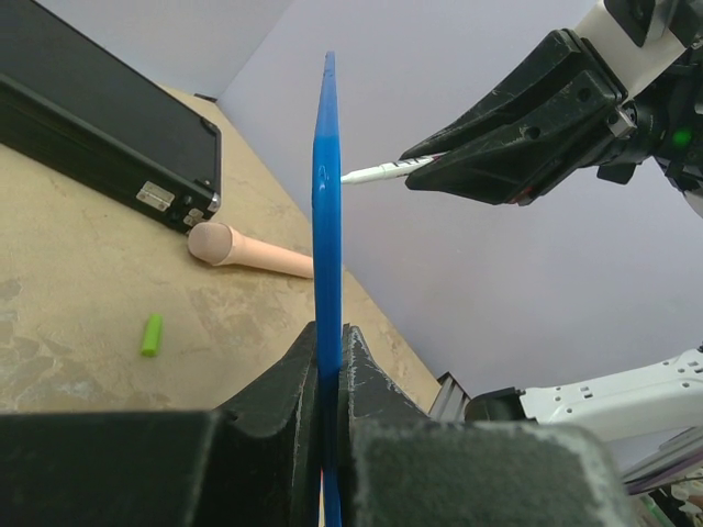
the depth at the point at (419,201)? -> ~77.2 cm
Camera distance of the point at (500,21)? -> ~69.7 cm
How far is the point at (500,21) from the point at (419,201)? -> ~32.1 cm
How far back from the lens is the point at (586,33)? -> ~25.4 cm
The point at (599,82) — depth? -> ~23.6 cm
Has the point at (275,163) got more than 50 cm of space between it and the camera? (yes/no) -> Yes
